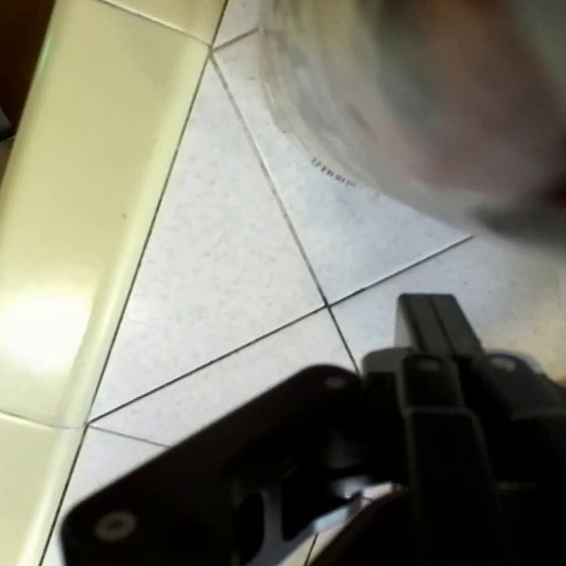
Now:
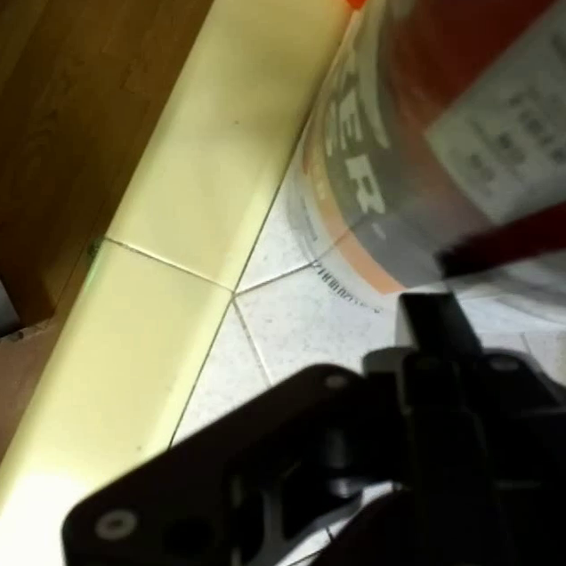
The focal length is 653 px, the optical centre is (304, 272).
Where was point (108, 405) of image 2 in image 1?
[86, 173]
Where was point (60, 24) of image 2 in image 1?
out of view
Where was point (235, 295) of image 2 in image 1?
[213, 49]
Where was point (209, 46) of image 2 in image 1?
out of view
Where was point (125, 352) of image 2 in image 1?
[98, 116]
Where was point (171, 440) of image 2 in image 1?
[156, 208]
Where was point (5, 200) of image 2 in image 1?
out of view
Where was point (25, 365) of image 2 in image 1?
hidden
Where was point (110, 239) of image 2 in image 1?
out of view
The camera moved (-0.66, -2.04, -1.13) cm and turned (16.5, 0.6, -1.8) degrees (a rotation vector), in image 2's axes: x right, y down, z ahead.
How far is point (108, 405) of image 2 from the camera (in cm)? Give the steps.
In image 1: (86, 173)
Lens distortion: small
Without the rotation = (86, 173) rotated by (-16.5, -0.6, 1.8) degrees = (79, 355)
Parallax in y = 355 - 405 = -50 px
Pixels from centre = 355 - 272 = 83 px
Depth = (focal length × move down - pixels from centre × move ahead) / parallax = (653 × (-2.04) - 83 × (-1.13)) / (-50) = (-1332.12 - (-93.79)) / (-50) = -1238.33 / (-50) = 24.8 cm
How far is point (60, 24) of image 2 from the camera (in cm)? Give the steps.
In image 1: out of view, so can't triangulate
Depth ≈ 113.4 cm
